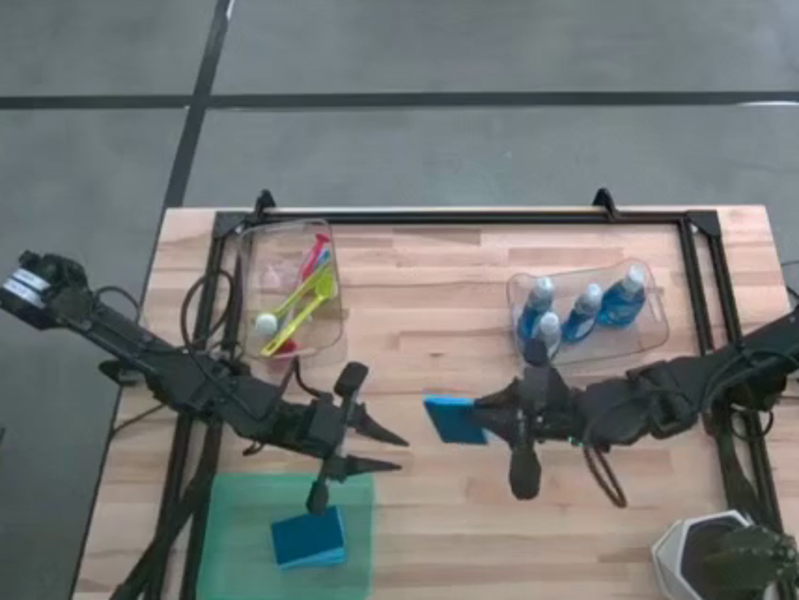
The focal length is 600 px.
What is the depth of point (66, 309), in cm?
68.0
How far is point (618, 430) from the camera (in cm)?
58.8
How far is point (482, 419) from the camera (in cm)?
71.4
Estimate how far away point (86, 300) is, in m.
0.69
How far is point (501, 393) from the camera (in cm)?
72.0
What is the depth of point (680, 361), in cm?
66.9
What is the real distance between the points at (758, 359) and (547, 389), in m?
0.23
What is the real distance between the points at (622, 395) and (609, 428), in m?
0.04
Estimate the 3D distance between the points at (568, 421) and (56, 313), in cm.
59.3
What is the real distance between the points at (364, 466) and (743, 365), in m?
0.45
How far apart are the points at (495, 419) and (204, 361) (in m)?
0.36
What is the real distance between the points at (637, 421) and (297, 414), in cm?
38.5
